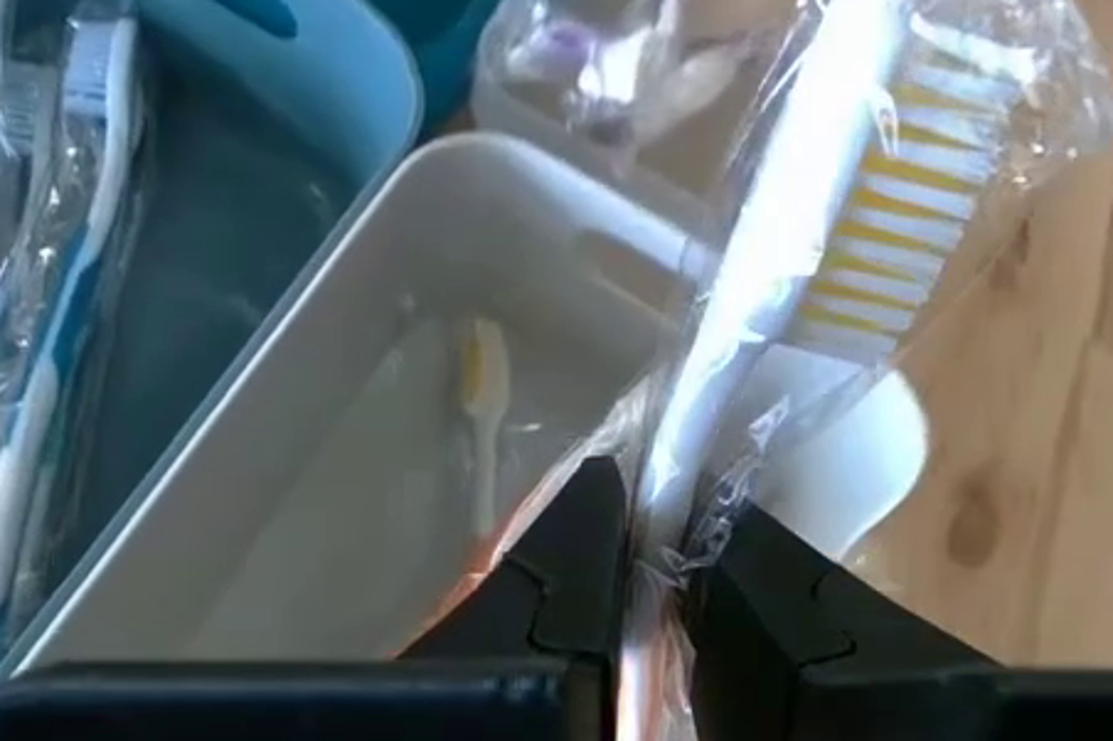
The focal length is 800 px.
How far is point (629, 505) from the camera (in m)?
0.088
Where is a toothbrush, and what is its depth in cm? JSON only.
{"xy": [488, 368], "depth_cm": 23.6}
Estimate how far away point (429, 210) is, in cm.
19.2
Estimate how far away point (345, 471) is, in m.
0.226
